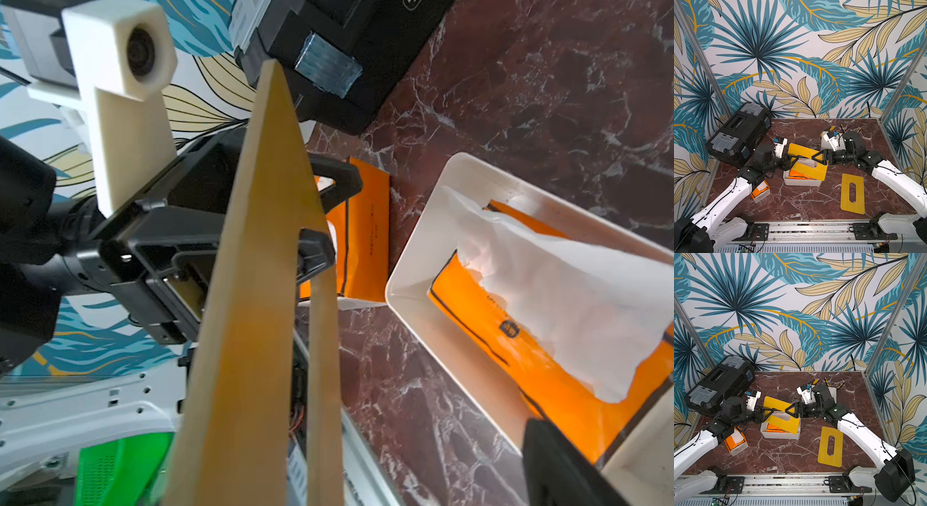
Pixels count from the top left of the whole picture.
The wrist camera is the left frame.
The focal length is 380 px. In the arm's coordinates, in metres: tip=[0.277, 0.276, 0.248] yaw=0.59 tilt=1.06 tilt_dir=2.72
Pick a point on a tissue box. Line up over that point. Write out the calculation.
Tissue box: pixel (578, 403)
Where the gripper would land: (594, 411)
Offset right in the image ≈ -0.007 m
Offset up in the image ≈ 0.004 m
Image right, in the arm's axes = (cos(yaw), sin(yaw)) = (cos(0.59), sin(0.59)) = (0.831, 0.556)
Image up, in the arm's axes = (-sin(yaw), cos(yaw)) = (-0.556, 0.831)
Move = offset right · image right + offset up · image up = -0.007 · (0.831, 0.556) + 0.004 · (-0.556, 0.831) = (-0.008, -0.001) m
Target = tip + move = (0.277, 0.276) + (-0.008, -0.001) = (0.269, 0.275) m
Distance to move = √((-0.008)² + (-0.001)²) = 0.008 m
Lined up before the move (within 0.02 m)? 0.008 < 0.02, so yes
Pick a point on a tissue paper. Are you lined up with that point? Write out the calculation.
Tissue paper: pixel (576, 295)
Where the gripper would land: (594, 411)
Offset right in the image ≈ 0.002 m
Offset up in the image ≈ 0.057 m
Image right, in the arm's axes = (cos(yaw), sin(yaw)) = (cos(0.59), sin(0.59)) = (0.831, 0.556)
Image up, in the arm's axes = (-sin(yaw), cos(yaw)) = (-0.556, 0.831)
Move = offset right · image right + offset up · image up = 0.002 · (0.831, 0.556) + 0.057 · (-0.556, 0.831) = (-0.030, 0.048) m
Target = tip + move = (0.277, 0.276) + (-0.030, 0.048) = (0.247, 0.324) m
Distance to move = √((-0.030)² + 0.048²) = 0.057 m
Lined up (within 0.02 m)? 0.057 ≥ 0.02, so no
